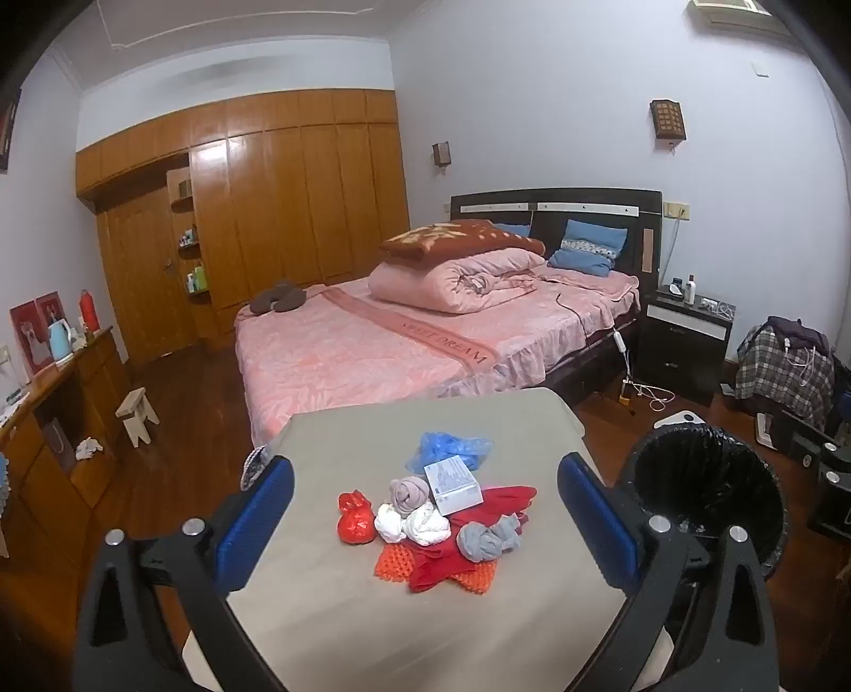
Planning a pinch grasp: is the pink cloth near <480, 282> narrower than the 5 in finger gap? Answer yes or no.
No.

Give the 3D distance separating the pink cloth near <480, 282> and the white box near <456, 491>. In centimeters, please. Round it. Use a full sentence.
The distance separating the pink cloth near <480, 282> and the white box near <456, 491> is roughly 111 cm.

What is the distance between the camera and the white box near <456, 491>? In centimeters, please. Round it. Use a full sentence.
The white box near <456, 491> lies at roughly 37 cm from the camera.

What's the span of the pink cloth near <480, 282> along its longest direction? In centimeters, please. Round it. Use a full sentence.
From one end to the other, the pink cloth near <480, 282> is roughly 82 cm.

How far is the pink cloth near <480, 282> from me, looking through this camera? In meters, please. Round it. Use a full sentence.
The camera sees the pink cloth near <480, 282> at a depth of 1.35 m.

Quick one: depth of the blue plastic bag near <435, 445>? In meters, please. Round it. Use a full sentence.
Looking through the camera, the blue plastic bag near <435, 445> is about 0.51 m away.

